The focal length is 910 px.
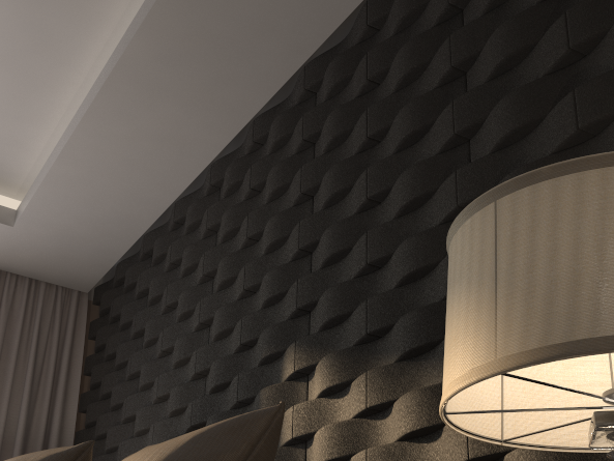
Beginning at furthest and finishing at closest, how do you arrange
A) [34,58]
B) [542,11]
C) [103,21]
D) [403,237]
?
[34,58] → [103,21] → [403,237] → [542,11]

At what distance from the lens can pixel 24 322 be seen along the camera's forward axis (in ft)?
16.1

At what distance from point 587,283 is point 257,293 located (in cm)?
232

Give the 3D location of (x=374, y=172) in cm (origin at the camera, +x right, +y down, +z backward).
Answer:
(19, -16, -255)

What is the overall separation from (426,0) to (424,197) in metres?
0.60

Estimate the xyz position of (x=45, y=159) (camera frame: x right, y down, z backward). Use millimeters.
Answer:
(-1173, -319, -4190)

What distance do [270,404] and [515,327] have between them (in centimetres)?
193

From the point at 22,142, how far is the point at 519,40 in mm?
2629

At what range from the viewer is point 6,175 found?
4.34m

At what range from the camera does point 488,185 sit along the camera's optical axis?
2.08m

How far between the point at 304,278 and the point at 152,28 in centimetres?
98

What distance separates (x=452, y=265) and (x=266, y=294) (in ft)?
6.31

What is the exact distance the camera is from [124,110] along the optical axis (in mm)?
3474

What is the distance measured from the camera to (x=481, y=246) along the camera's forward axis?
1024mm

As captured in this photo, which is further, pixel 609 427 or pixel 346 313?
pixel 346 313

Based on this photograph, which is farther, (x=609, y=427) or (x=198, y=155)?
(x=198, y=155)

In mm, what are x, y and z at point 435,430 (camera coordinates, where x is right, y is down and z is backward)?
(294, 457, -2056)

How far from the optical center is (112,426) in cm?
427

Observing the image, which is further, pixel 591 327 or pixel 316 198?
pixel 316 198

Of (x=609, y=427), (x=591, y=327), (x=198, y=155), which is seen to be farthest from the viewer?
(x=198, y=155)

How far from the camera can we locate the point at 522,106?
201 cm

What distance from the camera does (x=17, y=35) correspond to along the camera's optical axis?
3.39 meters

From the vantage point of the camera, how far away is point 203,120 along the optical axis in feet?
11.5
